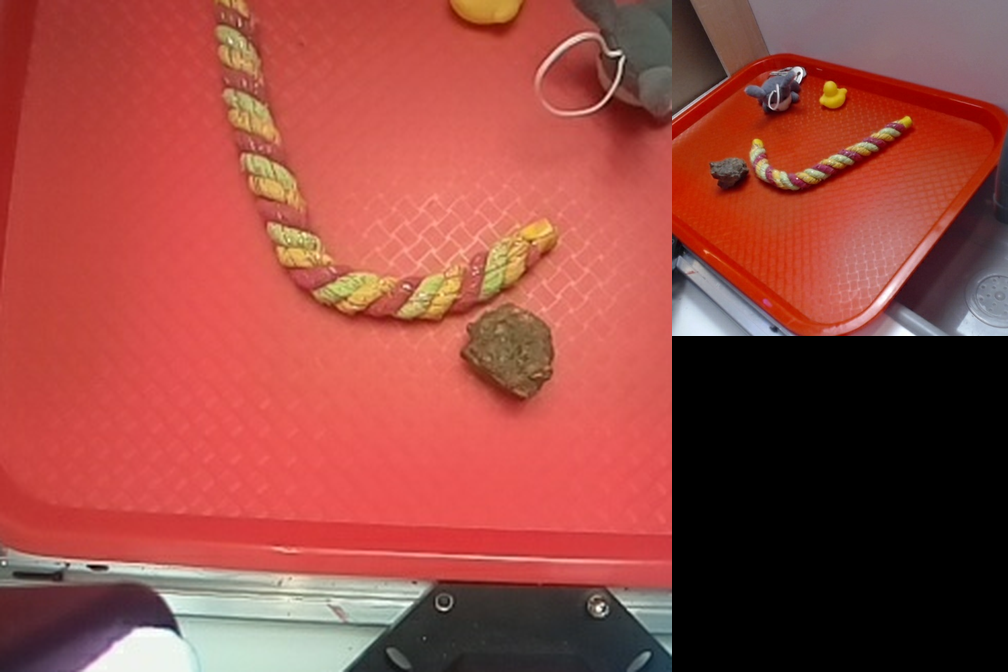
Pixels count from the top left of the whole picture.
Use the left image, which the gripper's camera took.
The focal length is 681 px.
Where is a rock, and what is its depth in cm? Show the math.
Pixel: (511, 348)
Endpoints: (470, 329), (552, 370)
Size in pixels = sqrt((552 - 470)^2 + (370 - 329)^2) = 92 px
Actual size ≈ 3.6 cm
Distance from the camera = focal length * actual size / size in pixels = 681 * 3.6 / 92 = 26.6 cm
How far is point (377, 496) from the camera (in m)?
0.284
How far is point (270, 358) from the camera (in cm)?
29.2
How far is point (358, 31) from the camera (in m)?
0.302
